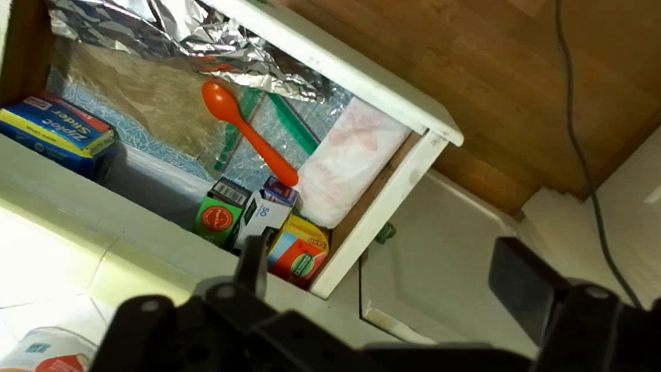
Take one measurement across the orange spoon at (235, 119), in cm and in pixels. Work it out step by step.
Actual span: about 15.6 cm
Endpoints: (203, 85), (296, 184)
Span in the image = sqrt((296 - 203)^2 + (184 - 85)^2) = 136 px
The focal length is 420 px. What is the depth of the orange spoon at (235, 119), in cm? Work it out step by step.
Depth = focal length * actual span / span in the image = 420 * 15.6 / 136 = 48.2 cm
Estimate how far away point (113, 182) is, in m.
0.554
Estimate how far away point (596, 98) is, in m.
1.058
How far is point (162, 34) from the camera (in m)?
0.431
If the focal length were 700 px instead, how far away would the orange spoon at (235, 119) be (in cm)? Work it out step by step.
Depth = focal length * actual span / span in the image = 700 * 15.6 / 136 = 80.3 cm
